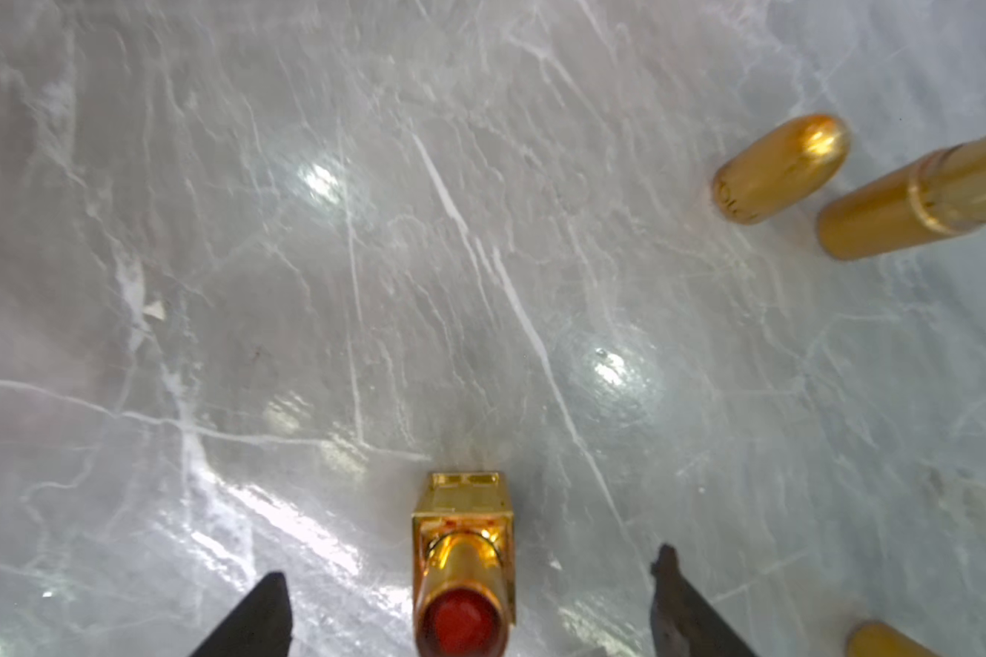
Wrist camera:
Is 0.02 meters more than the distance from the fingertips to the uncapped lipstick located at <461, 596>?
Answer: yes
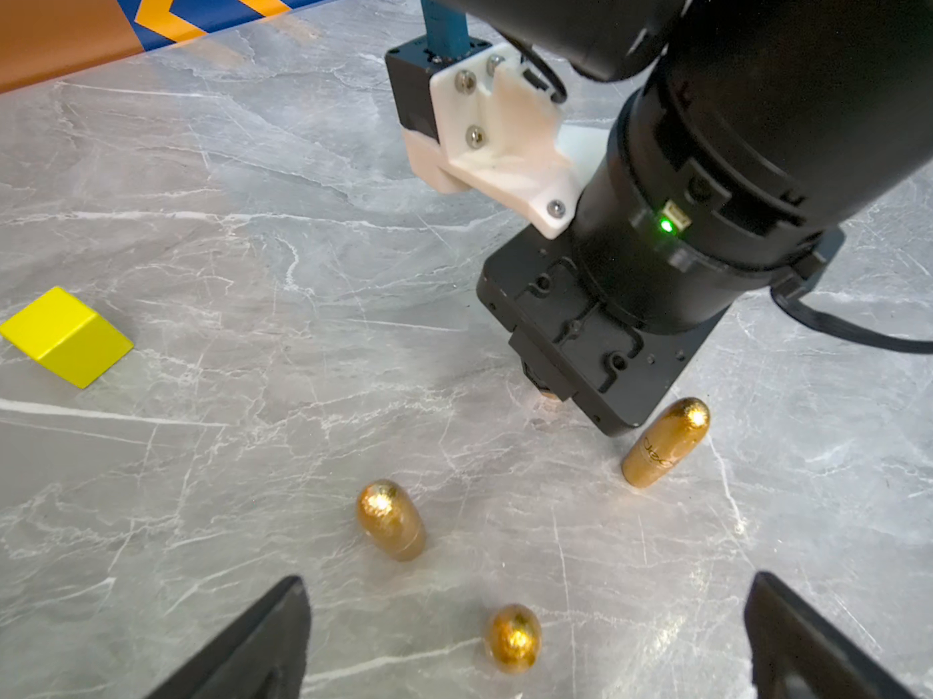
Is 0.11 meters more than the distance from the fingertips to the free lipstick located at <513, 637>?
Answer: yes
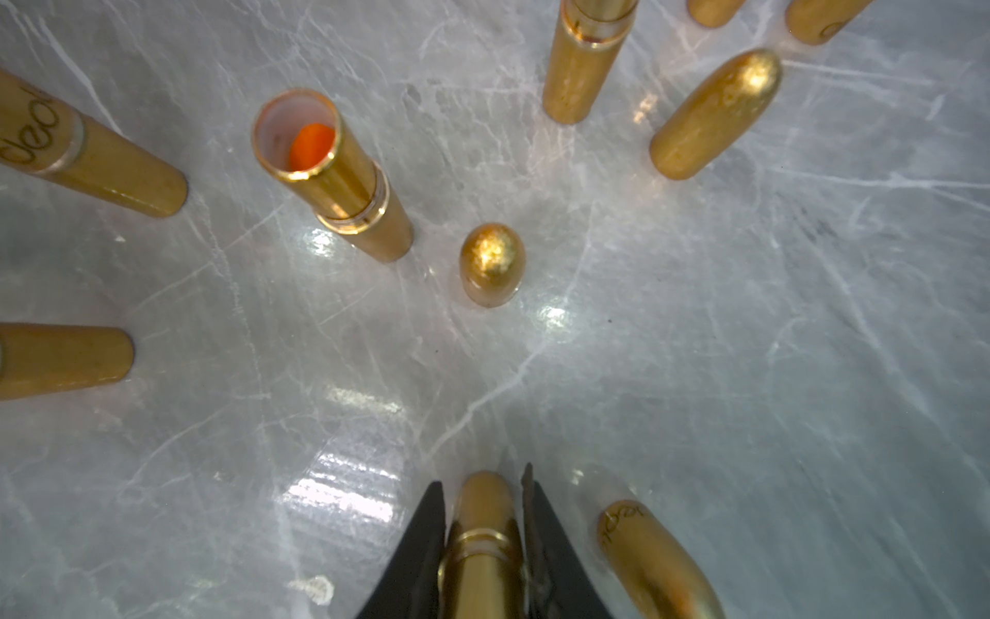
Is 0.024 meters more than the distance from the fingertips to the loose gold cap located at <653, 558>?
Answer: no
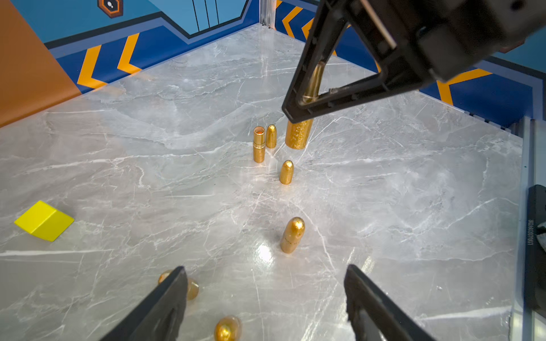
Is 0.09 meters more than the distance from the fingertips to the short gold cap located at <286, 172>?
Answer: no
